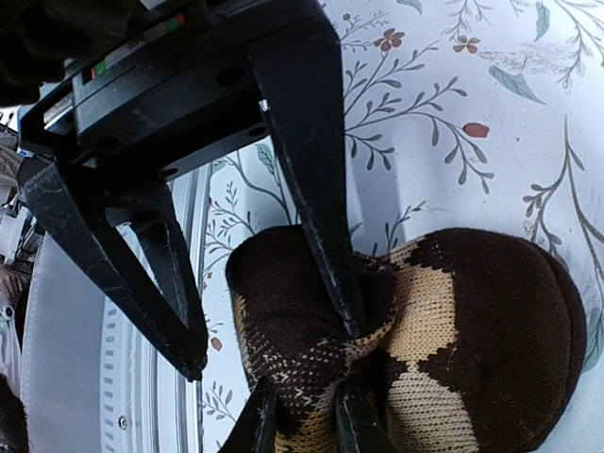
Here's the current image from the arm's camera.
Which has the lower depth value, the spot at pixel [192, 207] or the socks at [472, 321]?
socks at [472, 321]
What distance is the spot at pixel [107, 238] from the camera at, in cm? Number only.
7.9
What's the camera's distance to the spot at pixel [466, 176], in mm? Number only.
112
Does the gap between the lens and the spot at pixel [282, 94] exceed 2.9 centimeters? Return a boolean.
True
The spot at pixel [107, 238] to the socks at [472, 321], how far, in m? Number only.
0.104
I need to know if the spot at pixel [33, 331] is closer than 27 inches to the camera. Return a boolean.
True
